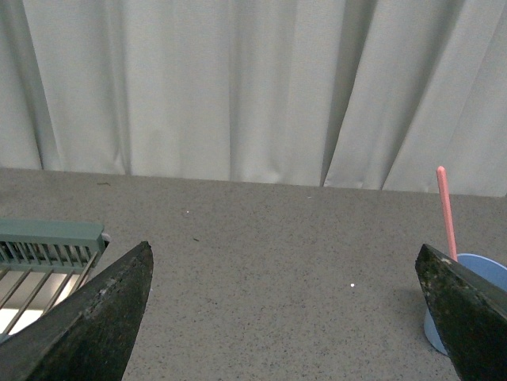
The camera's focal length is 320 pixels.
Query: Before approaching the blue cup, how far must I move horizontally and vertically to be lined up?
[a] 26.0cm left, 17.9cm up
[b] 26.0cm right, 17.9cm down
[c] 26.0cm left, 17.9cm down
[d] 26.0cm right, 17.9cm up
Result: b
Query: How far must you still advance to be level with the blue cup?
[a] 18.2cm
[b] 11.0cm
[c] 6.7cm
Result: a
